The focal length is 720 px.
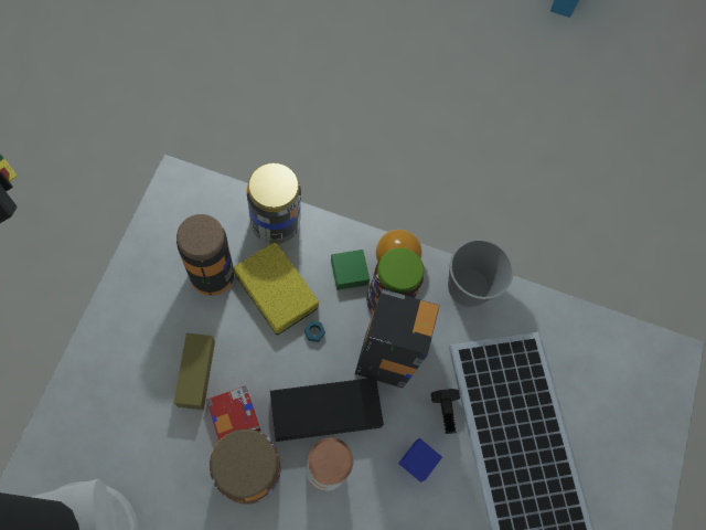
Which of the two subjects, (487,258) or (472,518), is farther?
(487,258)

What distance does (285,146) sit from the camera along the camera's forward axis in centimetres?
219.7

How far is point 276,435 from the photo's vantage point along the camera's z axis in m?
0.94

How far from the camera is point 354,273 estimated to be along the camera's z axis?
40.74 inches

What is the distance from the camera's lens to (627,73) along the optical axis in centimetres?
239.1

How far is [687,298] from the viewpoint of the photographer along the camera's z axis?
83.57 inches

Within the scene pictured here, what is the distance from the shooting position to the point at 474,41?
2.39 m

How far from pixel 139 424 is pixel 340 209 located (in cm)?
126.3

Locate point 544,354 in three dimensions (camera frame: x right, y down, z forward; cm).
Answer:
(26.9, 12.7, 102.6)

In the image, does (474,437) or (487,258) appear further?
(487,258)

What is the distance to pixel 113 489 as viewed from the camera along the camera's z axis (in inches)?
35.60

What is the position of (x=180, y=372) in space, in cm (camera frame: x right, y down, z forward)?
(-23.1, 14.4, 95.2)

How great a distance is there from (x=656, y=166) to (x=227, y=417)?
1.80 meters

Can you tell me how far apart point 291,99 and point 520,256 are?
85.2 centimetres

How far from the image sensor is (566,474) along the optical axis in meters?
0.97

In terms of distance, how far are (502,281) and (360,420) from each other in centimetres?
27.9

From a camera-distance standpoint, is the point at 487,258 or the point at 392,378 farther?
the point at 487,258
